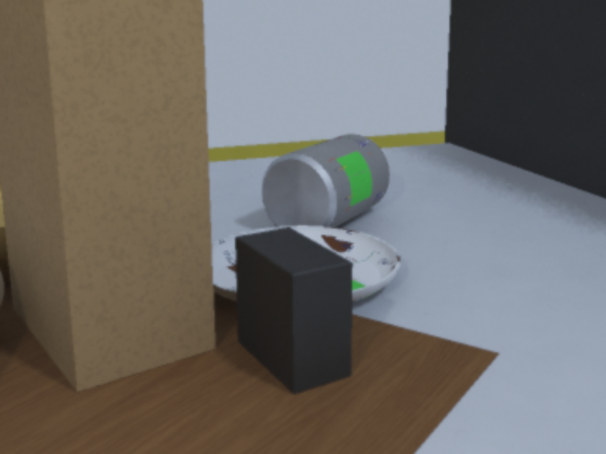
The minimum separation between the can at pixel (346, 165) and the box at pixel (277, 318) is 154 millimetres.
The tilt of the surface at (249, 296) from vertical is 0 degrees.
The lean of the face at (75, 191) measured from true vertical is 0 degrees.
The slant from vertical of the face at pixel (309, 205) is 0 degrees.
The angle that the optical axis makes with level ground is 18 degrees.
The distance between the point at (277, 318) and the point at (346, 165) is 254 millimetres.
